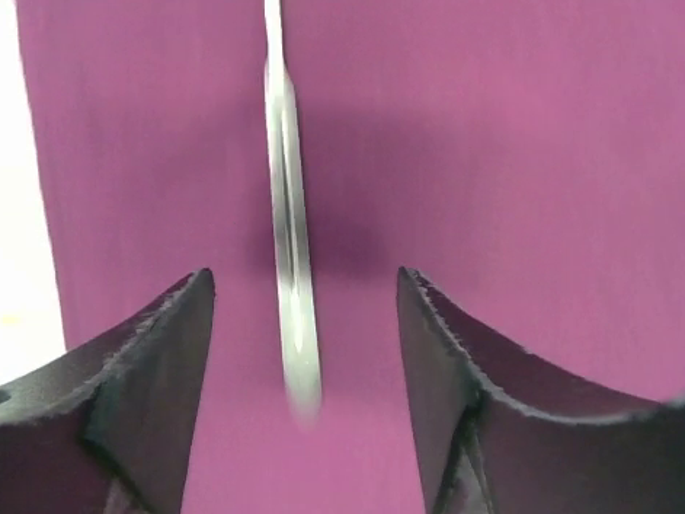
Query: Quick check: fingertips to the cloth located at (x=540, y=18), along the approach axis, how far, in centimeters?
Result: 4.8 centimeters forward.
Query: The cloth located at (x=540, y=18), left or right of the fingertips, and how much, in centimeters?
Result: 6.1 centimeters right, roughly.
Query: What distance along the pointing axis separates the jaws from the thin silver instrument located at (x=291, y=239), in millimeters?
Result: Close to 20 millimeters.
